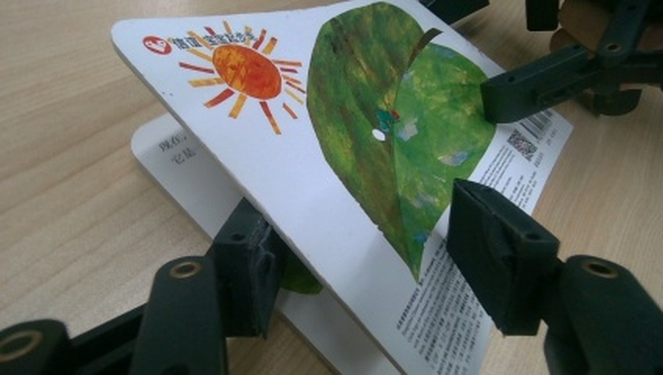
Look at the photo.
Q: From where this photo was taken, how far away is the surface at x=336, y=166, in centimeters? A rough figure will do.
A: 10
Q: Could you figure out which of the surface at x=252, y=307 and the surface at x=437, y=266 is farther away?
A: surface at x=437, y=266
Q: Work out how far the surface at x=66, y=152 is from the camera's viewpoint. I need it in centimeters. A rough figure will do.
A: 12
